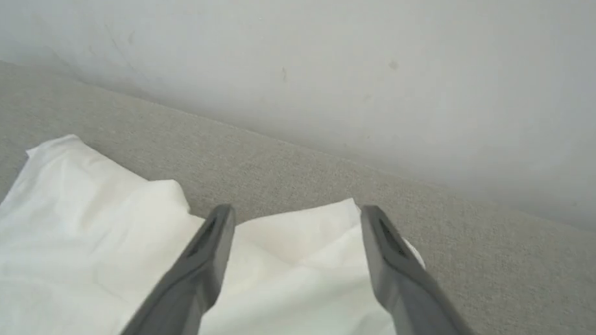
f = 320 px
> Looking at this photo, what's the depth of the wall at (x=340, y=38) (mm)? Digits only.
337
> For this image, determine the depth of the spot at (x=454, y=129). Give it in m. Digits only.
0.366
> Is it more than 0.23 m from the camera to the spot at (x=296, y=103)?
Yes
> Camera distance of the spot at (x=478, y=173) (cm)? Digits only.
39.7
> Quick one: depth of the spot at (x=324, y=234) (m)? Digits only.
0.244
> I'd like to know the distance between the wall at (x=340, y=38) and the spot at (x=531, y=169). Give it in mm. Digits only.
267
